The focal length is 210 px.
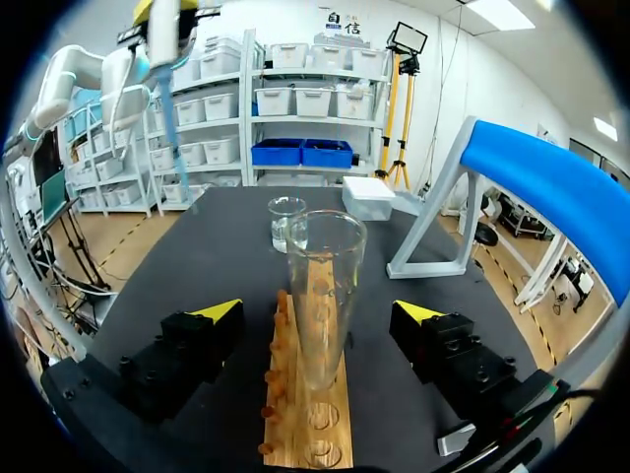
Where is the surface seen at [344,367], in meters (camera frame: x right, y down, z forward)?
(0.018, 0.099, 0.126)

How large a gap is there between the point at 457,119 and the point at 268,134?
230.8 centimetres

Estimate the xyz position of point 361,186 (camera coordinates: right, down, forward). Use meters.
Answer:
(0.103, -0.105, 0.492)

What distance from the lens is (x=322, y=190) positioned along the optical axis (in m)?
0.625

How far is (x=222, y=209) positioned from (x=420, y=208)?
51.3cm

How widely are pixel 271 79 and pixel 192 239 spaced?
6.262 ft

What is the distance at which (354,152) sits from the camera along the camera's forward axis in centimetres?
216.3

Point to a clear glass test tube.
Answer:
(325, 247)

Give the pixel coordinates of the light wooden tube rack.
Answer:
(307, 415)

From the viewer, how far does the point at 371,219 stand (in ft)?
1.583

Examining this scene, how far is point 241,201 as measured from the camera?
0.541 m

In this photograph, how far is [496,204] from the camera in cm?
207.2

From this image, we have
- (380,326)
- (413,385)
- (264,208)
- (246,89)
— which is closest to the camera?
(413,385)

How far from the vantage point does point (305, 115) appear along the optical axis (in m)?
1.453

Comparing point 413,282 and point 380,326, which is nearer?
point 380,326

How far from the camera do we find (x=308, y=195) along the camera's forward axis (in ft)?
1.948

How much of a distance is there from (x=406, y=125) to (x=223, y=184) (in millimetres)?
1838

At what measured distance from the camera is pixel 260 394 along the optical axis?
160 mm

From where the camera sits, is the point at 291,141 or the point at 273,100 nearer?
the point at 273,100
